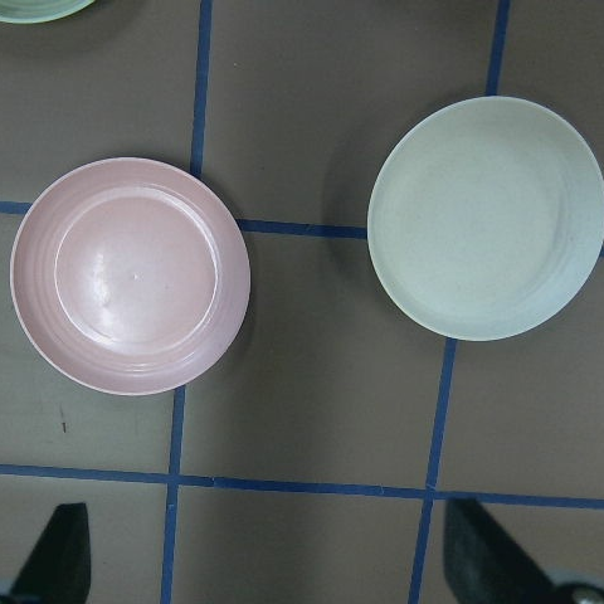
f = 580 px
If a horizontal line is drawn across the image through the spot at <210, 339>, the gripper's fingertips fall below it.
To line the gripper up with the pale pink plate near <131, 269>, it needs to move 90 millimeters left.
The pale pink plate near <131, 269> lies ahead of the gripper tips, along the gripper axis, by 357 millimeters.
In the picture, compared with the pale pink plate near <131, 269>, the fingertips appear lower.
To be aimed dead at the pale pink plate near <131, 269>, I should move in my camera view up.
